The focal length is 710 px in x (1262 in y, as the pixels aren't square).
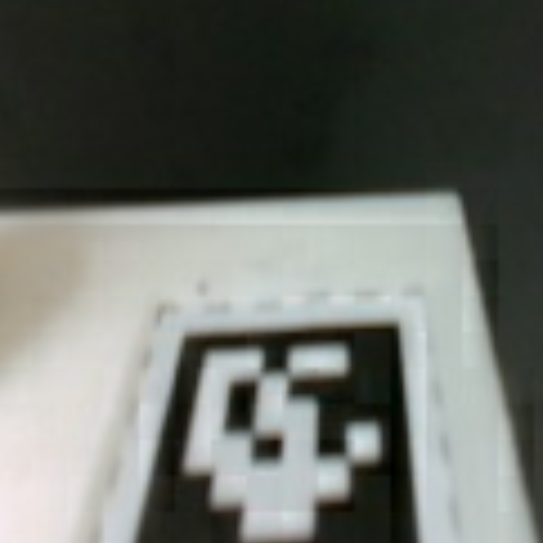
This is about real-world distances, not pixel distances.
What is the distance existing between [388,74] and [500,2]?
0.83 inches

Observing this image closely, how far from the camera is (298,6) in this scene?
0.409 feet

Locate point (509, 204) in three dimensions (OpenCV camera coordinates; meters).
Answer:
(0.045, -0.007, 0.129)

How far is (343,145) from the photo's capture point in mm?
129

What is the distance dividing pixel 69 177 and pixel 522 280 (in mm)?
86

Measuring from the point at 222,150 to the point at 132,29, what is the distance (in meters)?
0.020

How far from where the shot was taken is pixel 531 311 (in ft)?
0.437

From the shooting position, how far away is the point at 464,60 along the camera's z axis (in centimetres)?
12.4

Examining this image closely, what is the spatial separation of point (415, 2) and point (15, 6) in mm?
70

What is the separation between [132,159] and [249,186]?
2.1 centimetres

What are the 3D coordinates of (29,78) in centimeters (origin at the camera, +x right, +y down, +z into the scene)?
(-4.3, -1.9, 13.2)

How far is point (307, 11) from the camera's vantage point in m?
0.125

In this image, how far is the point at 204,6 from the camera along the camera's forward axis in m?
0.126

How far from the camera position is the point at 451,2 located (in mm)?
122

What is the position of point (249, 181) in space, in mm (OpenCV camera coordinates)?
(-4, -9, 133)

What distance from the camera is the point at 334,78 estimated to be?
0.127 m

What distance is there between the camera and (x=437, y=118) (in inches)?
4.98
